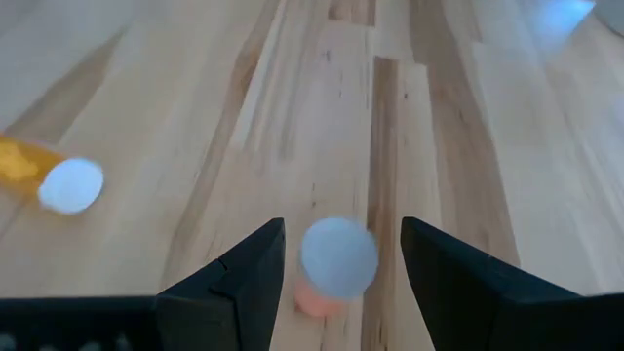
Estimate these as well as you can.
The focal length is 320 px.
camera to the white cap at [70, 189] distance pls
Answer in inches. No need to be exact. About 6 inches.
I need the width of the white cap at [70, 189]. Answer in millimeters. About 24 millimeters.
